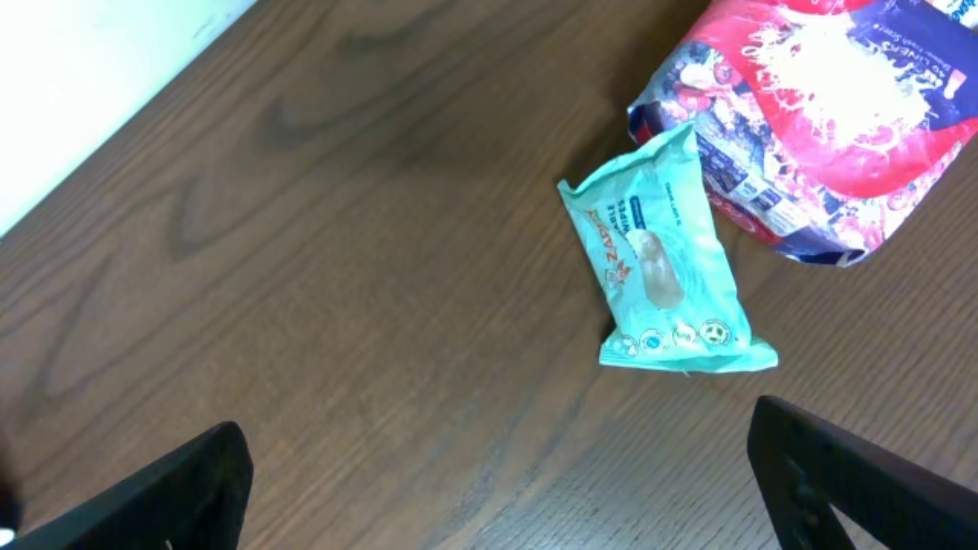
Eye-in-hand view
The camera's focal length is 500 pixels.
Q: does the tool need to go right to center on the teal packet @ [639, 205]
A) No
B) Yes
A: B)
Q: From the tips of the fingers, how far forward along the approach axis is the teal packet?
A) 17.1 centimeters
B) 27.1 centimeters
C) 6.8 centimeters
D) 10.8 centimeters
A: A)
